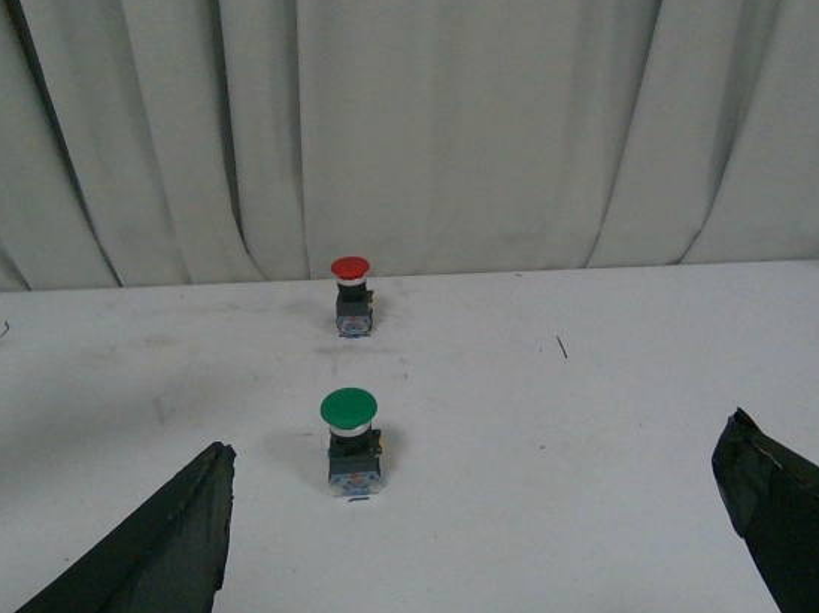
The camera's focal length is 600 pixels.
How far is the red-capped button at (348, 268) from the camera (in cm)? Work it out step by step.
Physical span ~ 3.6 cm
Edges: (331, 268), (369, 268)
Apparent span = 369 - 331 = 38 px
Distance = focal length * physical span / apparent span = 600 * 3.6 / 38 = 56.8 cm
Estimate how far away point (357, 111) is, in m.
0.588
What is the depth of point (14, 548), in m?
0.399
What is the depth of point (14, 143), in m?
0.596
